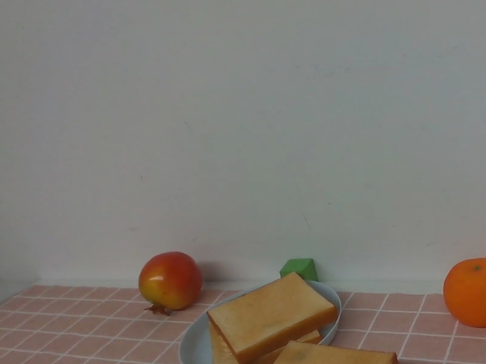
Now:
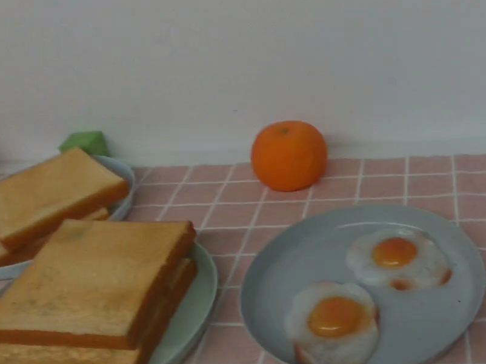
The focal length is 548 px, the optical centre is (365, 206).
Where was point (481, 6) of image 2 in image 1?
out of view
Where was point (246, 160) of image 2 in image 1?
[438, 292]
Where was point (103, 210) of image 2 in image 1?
[315, 332]
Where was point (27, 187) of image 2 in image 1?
[257, 307]
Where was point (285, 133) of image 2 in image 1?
[480, 271]
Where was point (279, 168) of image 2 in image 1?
[473, 304]
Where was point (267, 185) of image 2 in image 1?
[458, 319]
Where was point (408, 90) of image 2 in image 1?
out of view
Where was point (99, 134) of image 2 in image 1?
[311, 261]
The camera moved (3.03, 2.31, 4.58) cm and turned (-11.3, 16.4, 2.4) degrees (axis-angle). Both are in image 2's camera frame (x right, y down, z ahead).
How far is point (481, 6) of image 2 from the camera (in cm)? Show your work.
In image 1: out of view, so can't triangulate
Depth ~ 51.8 cm
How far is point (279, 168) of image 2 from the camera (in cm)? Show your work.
In image 1: (473, 304)
Lens distortion: small
Corrected for the turn = (473, 304) rotated by (11.3, -16.4, -2.4) degrees = (315, 192)
Parallax in x = 315 - 279 = 36 px
Pixels from centre = 315 - 365 = -50 px
Depth = (focal length * move right - pixels from centre * move ahead) / parallax = (548 * 3.03 - (-50) * 4.58) / 36 = (1660.44 - (-229)) / 36 = 1889.44 / 36 = 52.5 cm
